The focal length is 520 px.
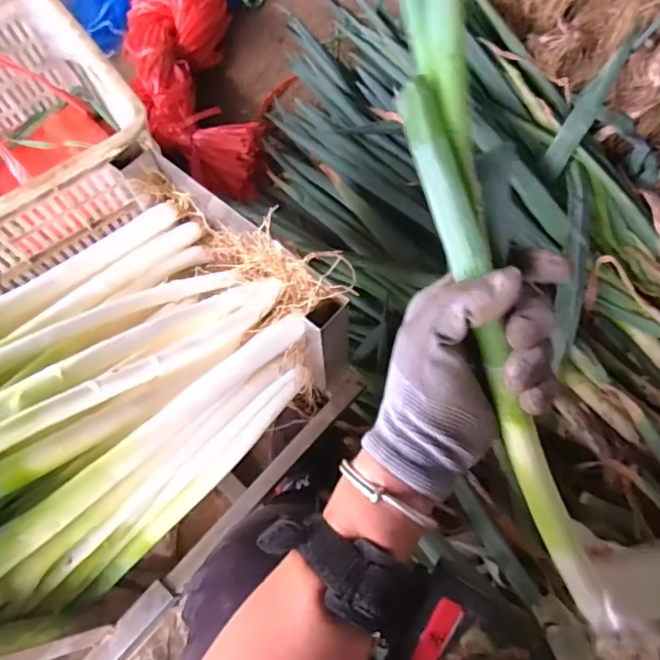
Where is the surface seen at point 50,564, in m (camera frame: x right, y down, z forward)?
(-0.212, 0.179, 0.405)

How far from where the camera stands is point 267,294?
19.38 inches

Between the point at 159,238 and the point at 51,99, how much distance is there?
17.72 inches

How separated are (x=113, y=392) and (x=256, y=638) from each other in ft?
0.815

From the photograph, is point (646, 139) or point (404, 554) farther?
point (646, 139)

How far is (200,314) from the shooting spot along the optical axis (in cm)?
50.4

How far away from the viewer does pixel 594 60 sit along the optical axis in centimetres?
75.7

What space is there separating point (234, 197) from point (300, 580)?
742mm

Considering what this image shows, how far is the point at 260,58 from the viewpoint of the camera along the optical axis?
3.411ft

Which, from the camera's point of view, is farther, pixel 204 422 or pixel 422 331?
pixel 204 422

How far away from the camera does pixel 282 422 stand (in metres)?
0.734

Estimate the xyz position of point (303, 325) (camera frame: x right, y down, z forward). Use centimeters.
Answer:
(-2.4, -0.4, 47.5)

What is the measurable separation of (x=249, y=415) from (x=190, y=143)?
1.892 ft

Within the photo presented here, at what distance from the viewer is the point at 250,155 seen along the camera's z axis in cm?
88.5

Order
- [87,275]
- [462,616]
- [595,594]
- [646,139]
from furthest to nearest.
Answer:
[646,139]
[87,275]
[595,594]
[462,616]

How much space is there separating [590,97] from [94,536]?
794mm

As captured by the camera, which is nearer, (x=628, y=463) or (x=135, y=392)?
(x=135, y=392)

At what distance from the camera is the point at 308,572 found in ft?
0.852

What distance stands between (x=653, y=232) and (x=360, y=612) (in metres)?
0.712

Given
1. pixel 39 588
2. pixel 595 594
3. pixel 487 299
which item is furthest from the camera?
pixel 39 588

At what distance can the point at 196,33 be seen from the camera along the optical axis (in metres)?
1.018

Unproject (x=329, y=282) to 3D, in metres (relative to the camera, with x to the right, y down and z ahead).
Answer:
(0.000, -0.042, 0.462)

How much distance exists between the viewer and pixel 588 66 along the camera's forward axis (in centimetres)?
77.2
